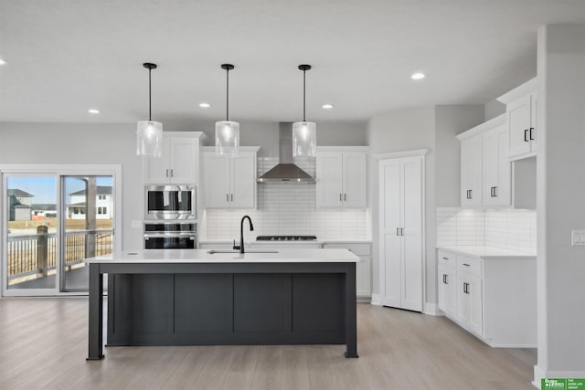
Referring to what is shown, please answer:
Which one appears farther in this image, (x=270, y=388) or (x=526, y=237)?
(x=526, y=237)

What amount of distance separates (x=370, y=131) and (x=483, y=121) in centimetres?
158

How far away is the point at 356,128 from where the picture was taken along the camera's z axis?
6.90 m

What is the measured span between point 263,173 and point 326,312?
10.4 ft

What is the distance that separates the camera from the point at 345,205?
6.52 m

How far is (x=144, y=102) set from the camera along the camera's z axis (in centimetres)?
549

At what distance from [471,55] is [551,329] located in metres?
2.42

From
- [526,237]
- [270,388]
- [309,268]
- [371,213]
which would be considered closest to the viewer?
[270,388]

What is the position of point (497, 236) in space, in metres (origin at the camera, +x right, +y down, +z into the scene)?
(2.55, 0.51, 5.21)

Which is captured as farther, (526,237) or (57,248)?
(57,248)

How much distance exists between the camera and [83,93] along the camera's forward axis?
505cm

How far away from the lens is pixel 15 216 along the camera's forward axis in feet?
21.7

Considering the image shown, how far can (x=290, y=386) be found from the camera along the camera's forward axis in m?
3.23

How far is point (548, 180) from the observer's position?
321 cm

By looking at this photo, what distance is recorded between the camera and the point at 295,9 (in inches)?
118

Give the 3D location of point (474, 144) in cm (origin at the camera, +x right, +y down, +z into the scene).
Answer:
(220, -61, 507)

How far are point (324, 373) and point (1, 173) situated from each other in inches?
237

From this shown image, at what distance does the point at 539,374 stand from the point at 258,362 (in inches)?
89.4

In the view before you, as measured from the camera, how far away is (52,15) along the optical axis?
3.05 metres

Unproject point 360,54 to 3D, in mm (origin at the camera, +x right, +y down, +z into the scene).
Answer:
(623, -1289, 3842)

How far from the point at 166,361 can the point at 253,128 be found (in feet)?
13.3

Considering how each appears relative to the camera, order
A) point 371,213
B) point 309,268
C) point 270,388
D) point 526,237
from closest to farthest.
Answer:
point 270,388 → point 309,268 → point 526,237 → point 371,213
